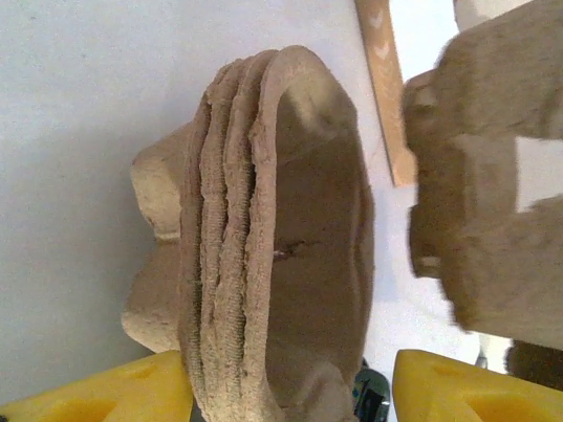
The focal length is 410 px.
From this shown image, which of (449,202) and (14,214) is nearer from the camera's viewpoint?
(449,202)

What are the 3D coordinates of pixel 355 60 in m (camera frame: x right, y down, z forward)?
(0.053, -0.107, 0.294)

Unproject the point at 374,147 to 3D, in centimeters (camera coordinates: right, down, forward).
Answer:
(7.0, -4.8, 31.0)

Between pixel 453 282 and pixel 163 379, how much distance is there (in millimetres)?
59

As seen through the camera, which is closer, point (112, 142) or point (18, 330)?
point (18, 330)

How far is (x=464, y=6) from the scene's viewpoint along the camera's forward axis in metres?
0.51

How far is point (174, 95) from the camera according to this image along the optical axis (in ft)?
0.53

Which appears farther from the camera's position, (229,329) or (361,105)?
(361,105)

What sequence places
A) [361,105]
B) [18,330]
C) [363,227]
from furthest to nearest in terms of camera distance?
[361,105], [363,227], [18,330]

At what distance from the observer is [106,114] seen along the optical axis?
13.6 centimetres

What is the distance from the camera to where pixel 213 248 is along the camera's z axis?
0.08 meters

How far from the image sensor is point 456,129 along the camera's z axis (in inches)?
3.14

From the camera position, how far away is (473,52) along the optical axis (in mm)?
76

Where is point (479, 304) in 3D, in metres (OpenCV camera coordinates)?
(0.037, 0.017, 0.076)

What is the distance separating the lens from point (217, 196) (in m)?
0.08

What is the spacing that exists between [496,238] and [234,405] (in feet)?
0.19

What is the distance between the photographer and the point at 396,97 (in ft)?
1.01

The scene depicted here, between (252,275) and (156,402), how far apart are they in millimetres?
28

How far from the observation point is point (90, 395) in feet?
0.23

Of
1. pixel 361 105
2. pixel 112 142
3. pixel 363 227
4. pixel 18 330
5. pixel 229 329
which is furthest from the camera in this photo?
pixel 361 105

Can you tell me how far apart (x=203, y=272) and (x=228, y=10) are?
0.15 m

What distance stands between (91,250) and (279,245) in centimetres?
6.5
